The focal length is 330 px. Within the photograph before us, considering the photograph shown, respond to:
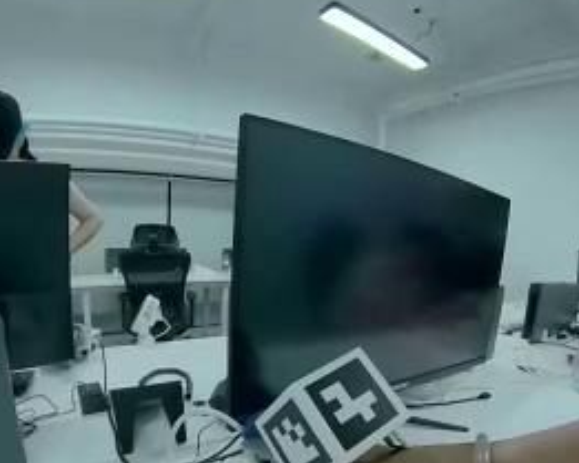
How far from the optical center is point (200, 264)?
3659mm

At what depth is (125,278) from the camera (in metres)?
2.223

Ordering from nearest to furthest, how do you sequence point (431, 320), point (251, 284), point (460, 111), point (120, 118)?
point (251, 284)
point (431, 320)
point (120, 118)
point (460, 111)

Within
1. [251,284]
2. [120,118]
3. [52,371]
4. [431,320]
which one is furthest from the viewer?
[120,118]

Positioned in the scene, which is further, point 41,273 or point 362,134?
point 362,134

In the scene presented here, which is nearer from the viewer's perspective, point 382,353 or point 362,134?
point 382,353

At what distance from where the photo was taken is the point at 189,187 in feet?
11.981

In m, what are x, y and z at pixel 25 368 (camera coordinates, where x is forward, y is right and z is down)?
(0.463, -0.478, 0.225)

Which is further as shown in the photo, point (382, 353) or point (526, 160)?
point (526, 160)

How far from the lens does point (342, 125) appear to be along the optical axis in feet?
13.474

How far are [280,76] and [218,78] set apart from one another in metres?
0.716

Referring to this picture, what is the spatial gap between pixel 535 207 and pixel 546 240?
1.093 ft

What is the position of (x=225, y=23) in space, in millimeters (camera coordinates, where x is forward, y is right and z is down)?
(3107, -575, -2037)

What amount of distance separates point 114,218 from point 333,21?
103.60 inches

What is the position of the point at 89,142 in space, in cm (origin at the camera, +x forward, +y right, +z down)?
(274.6, -173.5, -86.1)

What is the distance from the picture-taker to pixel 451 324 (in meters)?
0.570

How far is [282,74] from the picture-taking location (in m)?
3.703

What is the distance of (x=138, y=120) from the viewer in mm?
2762

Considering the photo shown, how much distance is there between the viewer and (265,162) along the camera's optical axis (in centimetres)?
36.2

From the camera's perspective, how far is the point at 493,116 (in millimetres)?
3311

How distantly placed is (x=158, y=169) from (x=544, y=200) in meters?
3.744

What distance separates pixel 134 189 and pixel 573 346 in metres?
3.643

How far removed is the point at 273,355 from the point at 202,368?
497mm
